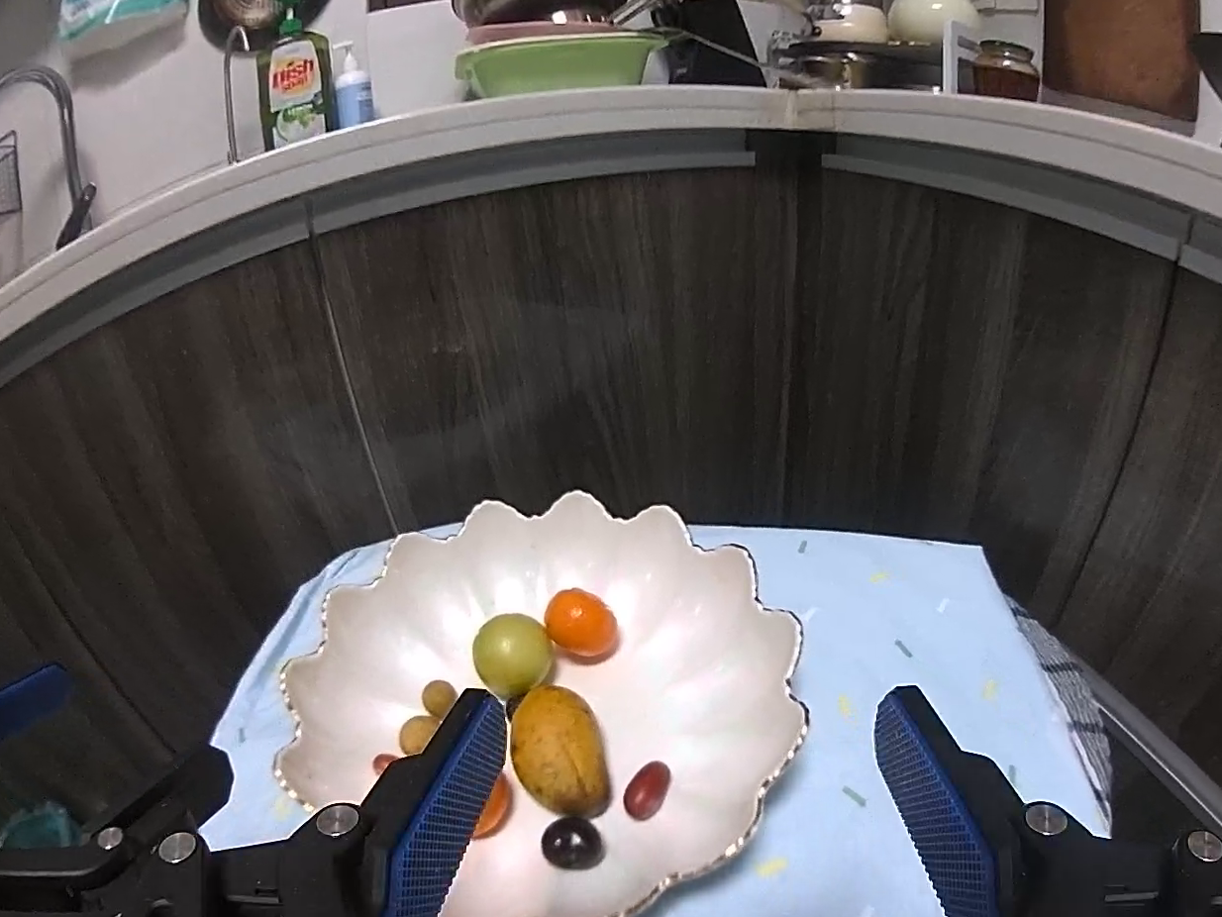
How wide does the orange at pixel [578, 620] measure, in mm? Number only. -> 45
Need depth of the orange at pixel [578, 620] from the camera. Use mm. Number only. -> 349
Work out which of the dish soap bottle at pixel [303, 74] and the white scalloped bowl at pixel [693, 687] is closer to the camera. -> white scalloped bowl
